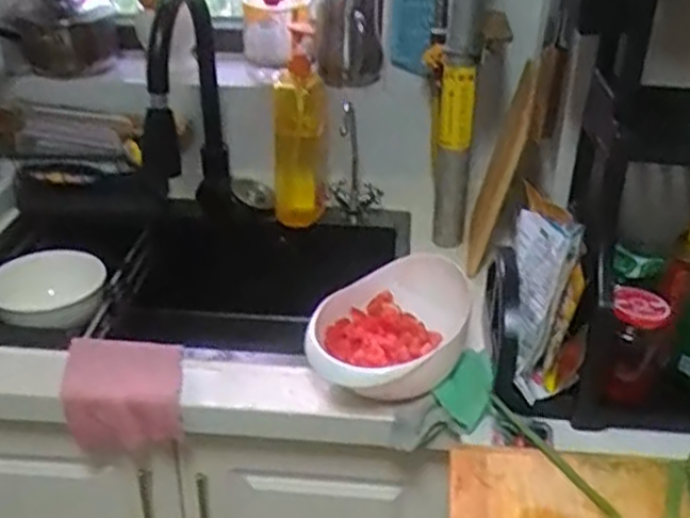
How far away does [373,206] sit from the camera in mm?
1325

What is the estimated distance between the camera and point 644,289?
0.924 metres

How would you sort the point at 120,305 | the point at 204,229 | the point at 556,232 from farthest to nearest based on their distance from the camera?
the point at 204,229 > the point at 120,305 > the point at 556,232

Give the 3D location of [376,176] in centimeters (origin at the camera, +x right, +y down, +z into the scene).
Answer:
(5.1, -13.5, 131.2)

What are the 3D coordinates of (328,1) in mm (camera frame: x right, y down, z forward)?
(-25, -395, 1231)

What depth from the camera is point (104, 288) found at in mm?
1124

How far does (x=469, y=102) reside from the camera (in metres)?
1.141

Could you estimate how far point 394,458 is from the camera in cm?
97.9

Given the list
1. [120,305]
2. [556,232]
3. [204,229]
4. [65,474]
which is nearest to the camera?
[556,232]

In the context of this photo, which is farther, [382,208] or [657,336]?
[382,208]

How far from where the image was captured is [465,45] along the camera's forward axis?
3.613ft

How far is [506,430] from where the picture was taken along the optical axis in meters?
0.877

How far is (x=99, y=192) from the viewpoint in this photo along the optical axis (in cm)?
125.1

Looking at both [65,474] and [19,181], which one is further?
[19,181]

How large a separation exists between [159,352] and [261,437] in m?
0.165

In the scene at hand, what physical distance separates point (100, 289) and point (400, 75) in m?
0.567

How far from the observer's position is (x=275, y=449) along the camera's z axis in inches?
38.17

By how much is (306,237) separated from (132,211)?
27.4cm

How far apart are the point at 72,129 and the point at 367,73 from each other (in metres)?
0.465

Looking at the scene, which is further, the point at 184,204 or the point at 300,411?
the point at 184,204

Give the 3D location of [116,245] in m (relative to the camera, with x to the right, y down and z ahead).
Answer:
(-0.355, -0.021, 1.245)

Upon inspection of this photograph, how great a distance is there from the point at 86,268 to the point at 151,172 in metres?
0.168

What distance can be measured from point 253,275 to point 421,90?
0.400 metres
